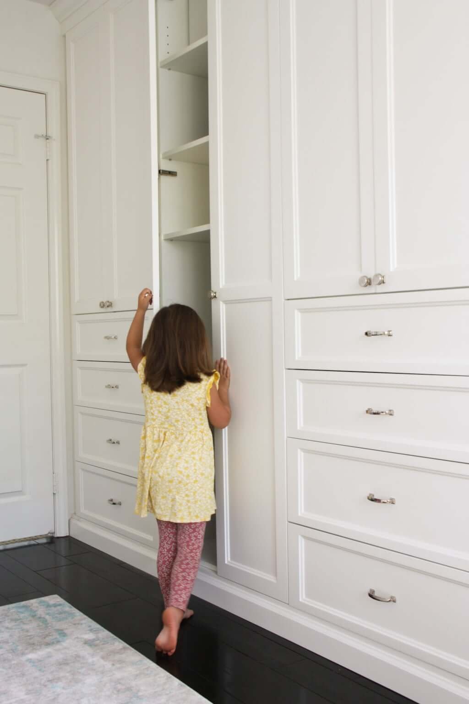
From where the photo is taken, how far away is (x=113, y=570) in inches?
116

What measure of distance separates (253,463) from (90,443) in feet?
4.01

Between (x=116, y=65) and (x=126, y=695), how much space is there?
8.57 ft

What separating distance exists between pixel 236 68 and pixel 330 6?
45cm

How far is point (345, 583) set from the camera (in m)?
2.03

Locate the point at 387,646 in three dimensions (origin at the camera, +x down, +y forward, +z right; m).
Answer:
(0.80, 1.90, 0.41)

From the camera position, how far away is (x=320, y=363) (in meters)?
2.09

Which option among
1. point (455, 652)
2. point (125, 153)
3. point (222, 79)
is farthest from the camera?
point (125, 153)

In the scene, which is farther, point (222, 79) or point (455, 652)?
point (222, 79)

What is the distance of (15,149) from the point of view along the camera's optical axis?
11.1 feet

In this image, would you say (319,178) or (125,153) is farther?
(125,153)

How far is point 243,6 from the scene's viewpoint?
2.35m

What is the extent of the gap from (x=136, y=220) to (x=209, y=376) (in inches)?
36.7

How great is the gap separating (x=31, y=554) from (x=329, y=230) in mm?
2098

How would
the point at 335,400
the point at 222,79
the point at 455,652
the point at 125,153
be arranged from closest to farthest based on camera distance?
the point at 455,652
the point at 335,400
the point at 222,79
the point at 125,153

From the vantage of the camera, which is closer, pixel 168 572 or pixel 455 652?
pixel 455 652

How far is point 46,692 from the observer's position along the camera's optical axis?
115cm

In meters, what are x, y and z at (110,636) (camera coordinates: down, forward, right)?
(0.56, 1.38, -0.24)

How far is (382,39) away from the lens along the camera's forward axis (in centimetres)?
186

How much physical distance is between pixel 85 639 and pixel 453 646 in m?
0.92

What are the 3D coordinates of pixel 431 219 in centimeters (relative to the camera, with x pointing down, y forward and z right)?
(-33, 175, 49)

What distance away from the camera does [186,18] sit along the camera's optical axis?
280 centimetres

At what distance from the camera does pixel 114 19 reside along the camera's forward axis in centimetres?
303
